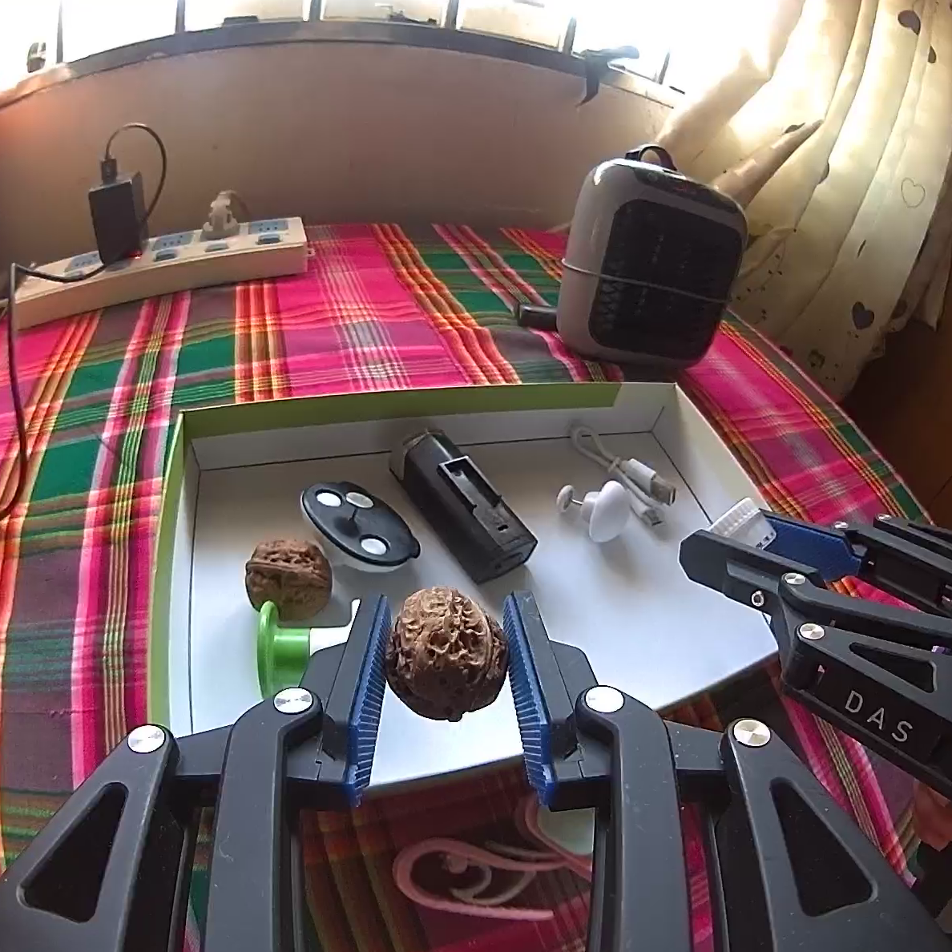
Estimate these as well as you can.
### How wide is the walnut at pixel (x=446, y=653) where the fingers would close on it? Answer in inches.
1.1 in

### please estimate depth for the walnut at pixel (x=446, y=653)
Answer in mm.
97 mm

